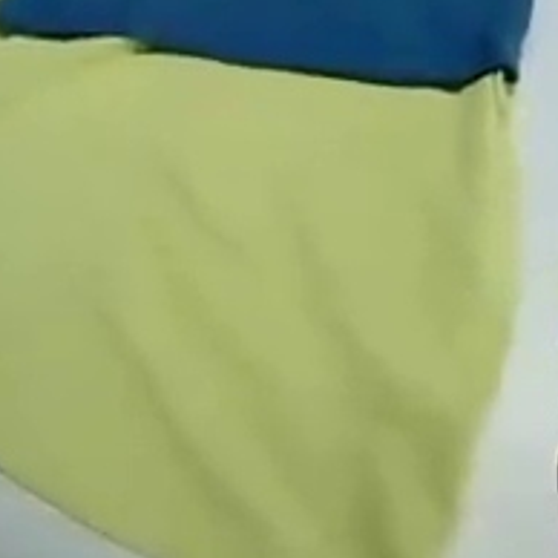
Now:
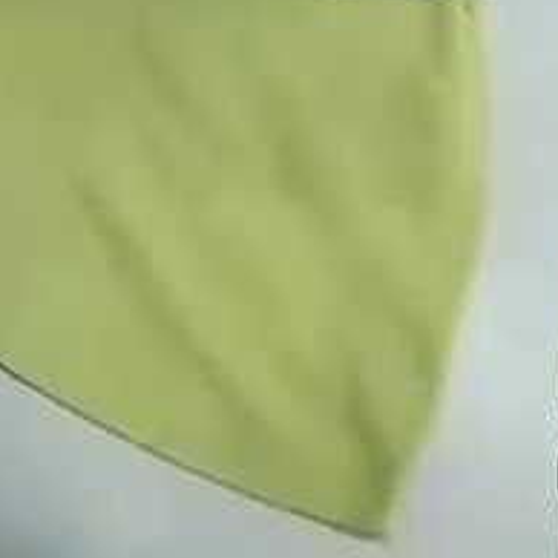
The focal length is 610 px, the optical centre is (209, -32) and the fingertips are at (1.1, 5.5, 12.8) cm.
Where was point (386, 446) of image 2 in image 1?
out of view
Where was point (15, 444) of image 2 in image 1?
[24, 548]
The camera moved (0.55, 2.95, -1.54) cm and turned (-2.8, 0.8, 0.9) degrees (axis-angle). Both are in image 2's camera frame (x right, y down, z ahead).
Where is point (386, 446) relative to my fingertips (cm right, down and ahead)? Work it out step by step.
Match in image 1: out of view, so can't triangulate
Depth by eye ≈ 13.2 cm
Right of the camera ≈ 5.2 cm
Down from the camera ≈ 14.0 cm
Offset = (right, down, depth) - fingertips = (5.2, 14.0, 13.2) - (1.1, 5.5, 12.8) = (4.1, 8.5, 0.4) cm
Between the fingers? no
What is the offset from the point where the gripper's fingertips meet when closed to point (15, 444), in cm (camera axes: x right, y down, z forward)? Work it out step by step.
Match in image 1: (24, 548)
Lens distortion: too large to triangulate
Depth by eye ≈ 14.6 cm
Right of the camera ≈ -6.3 cm
Down from the camera ≈ 15.5 cm
Offset = (right, down, depth) - fingertips = (-6.3, 15.5, 14.6) - (1.1, 5.5, 12.8) = (-7.4, 10.0, 1.8) cm
Between the fingers? no
